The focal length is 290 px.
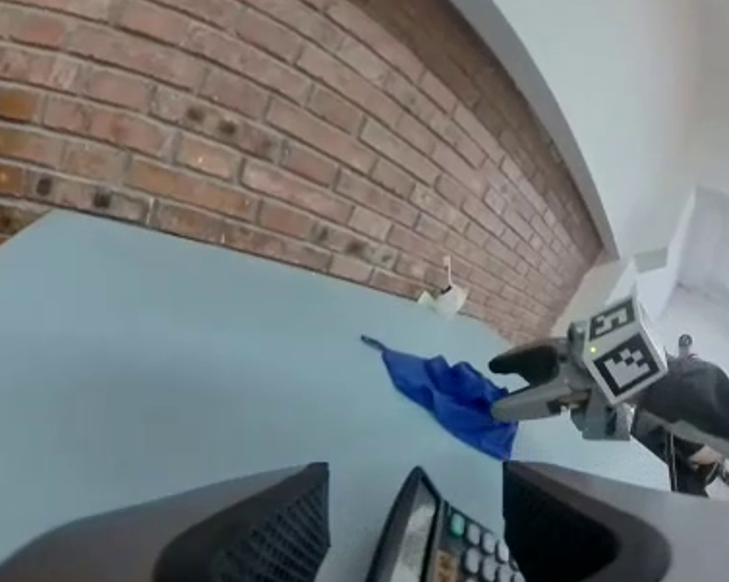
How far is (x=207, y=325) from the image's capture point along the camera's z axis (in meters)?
0.314

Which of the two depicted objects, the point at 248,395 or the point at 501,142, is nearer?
the point at 248,395

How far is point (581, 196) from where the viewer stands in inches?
42.61

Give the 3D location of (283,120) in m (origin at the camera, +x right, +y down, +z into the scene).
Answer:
(-0.154, -0.312, 0.509)

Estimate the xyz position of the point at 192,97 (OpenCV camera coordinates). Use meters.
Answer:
(-0.291, -0.322, 0.423)

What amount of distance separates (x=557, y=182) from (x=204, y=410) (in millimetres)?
1261

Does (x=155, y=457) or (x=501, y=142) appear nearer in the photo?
(x=155, y=457)

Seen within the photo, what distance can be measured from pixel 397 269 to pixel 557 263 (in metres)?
0.963

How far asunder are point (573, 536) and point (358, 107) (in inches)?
26.44

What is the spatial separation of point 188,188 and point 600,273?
1.952 meters

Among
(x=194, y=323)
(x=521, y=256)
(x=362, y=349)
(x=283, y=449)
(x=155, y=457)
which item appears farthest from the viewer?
(x=521, y=256)

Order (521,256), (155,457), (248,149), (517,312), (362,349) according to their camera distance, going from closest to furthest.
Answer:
(155,457), (362,349), (248,149), (521,256), (517,312)

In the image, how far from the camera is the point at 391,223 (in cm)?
71.7

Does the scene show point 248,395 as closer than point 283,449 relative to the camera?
No

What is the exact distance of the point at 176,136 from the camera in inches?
17.27

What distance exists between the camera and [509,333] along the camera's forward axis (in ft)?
4.246

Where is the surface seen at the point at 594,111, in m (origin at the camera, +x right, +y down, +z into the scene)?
(0.664, -0.576, 0.657)

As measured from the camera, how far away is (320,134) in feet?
1.805

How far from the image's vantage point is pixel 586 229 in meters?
1.240

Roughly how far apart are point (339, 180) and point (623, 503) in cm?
64.6

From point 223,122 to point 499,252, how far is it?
0.898 meters

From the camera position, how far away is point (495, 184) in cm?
82.2

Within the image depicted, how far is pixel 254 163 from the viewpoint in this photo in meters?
0.521
